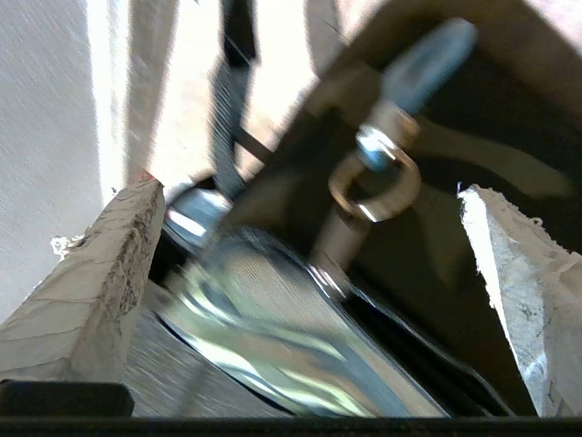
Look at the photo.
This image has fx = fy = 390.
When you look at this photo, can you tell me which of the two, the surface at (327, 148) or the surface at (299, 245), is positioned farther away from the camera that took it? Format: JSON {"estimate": "surface at (327, 148)"}
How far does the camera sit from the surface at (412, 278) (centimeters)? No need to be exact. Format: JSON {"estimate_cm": 14}
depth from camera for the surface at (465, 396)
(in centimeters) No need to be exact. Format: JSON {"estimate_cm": 14}
